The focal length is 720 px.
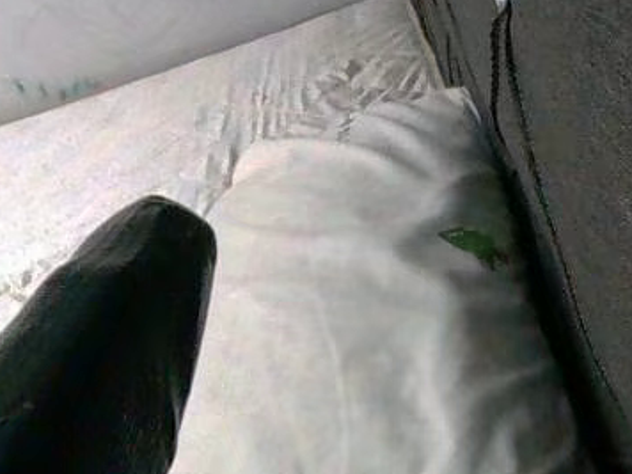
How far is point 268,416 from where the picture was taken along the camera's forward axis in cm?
42.2

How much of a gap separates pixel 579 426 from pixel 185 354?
387mm

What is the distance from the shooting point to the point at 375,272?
474 millimetres

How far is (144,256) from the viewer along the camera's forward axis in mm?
84

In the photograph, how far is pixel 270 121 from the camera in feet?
3.582

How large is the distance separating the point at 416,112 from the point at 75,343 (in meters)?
0.620

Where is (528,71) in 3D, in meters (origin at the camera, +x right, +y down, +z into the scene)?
(0.100, -0.077, 0.325)

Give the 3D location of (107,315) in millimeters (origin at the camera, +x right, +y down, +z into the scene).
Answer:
(-20, 8, 74)

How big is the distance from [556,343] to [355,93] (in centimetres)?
65.4

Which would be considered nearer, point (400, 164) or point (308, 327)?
point (308, 327)

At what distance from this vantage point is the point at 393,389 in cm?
40.1

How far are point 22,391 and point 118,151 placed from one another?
1205 millimetres

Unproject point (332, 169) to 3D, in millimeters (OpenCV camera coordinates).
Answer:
(16, -57, 606)

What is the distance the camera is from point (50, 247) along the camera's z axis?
1037mm

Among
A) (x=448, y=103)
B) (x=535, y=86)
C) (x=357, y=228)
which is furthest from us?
(x=448, y=103)

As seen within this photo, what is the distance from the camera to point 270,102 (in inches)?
45.21

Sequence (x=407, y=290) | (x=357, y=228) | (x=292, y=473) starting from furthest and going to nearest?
(x=357, y=228) > (x=407, y=290) > (x=292, y=473)

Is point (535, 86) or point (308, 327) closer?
point (535, 86)

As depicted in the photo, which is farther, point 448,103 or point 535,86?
point 448,103

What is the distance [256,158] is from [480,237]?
0.295 meters

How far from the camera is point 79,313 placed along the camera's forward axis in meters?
0.073

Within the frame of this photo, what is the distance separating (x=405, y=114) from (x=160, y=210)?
1.922 ft

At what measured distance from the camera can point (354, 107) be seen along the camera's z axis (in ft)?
3.384
